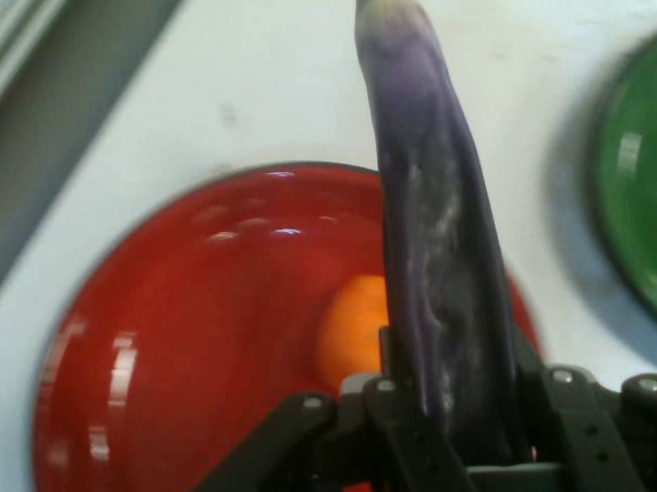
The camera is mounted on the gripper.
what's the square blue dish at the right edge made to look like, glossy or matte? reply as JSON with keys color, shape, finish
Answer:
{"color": "green", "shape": "round", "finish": "glossy"}
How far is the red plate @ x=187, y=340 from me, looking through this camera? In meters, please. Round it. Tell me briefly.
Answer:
Somewhere near 0.35 metres.
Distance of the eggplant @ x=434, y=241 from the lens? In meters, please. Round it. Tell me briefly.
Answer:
Depth: 0.16 metres.
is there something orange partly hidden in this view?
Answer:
Yes, there is.
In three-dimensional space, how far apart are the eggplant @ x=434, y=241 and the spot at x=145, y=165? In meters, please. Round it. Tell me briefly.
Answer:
0.26 metres
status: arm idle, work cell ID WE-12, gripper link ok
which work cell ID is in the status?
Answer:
The work cell ID is WE-12.
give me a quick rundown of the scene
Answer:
A black gripper is holding a long dark purple eggplant above a shiny red dish with a round orange item in it. Part of a green dish shows at the right, and everything sits on a whitish surface with a grey strip at the upper left.
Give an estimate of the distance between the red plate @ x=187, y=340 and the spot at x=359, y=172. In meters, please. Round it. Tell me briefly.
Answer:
0.13 metres
